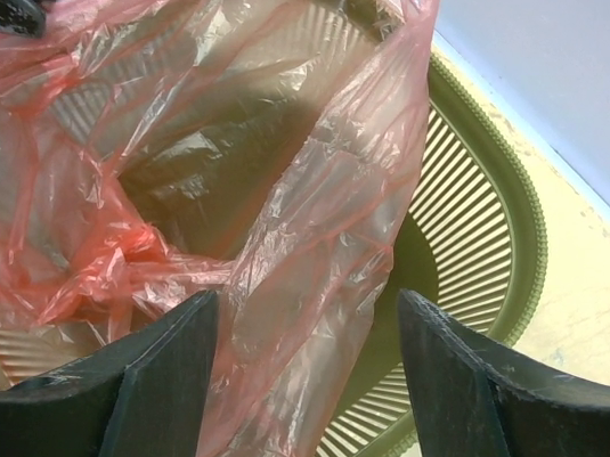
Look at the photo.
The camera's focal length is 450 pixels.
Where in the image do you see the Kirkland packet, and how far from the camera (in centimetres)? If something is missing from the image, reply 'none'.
none
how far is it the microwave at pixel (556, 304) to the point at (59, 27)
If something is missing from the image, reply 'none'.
none
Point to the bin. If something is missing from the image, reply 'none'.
(473, 228)
